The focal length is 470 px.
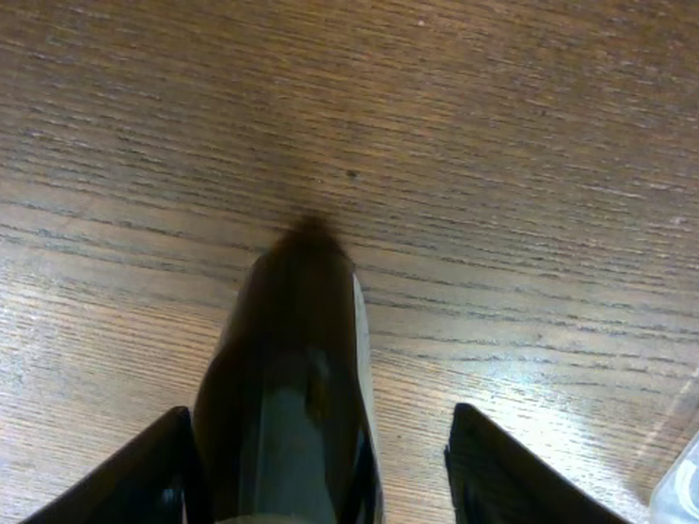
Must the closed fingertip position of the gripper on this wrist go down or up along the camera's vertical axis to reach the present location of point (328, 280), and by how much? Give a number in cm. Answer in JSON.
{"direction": "up", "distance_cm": 2.9}

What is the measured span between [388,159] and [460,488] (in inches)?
3.10

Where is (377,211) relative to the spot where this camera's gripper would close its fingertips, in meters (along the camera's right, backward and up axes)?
(0.013, -0.035, 0.048)

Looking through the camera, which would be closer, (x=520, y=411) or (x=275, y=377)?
(x=275, y=377)

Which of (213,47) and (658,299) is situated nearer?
(213,47)

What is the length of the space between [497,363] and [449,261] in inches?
1.53

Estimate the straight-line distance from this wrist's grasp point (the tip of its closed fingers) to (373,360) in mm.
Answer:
56

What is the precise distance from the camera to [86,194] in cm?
12.8

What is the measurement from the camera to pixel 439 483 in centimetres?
17.1

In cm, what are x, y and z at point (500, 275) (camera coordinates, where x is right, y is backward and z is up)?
(4.3, -13.8, -0.4)

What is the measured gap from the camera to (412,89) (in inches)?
4.64

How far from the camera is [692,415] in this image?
0.158 meters

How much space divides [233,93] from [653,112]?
0.105 metres

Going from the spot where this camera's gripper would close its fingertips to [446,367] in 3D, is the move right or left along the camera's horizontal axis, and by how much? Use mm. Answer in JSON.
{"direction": "right", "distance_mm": 36}

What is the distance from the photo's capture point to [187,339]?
0.482 ft

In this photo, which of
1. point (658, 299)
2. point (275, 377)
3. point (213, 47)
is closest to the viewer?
point (275, 377)

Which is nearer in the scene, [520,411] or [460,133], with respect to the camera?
[460,133]

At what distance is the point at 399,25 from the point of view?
11.2cm

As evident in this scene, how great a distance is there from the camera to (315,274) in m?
0.117

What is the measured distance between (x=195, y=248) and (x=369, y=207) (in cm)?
5.1

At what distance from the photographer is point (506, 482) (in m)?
0.067

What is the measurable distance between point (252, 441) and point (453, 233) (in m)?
0.082

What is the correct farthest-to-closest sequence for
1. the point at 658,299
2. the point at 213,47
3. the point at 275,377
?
the point at 658,299 > the point at 213,47 > the point at 275,377

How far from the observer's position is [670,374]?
152mm

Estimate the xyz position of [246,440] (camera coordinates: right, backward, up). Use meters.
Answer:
(-0.017, -0.075, -0.029)

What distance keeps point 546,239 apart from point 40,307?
15.3cm

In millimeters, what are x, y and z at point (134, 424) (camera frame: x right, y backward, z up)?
(-75, -160, -57)
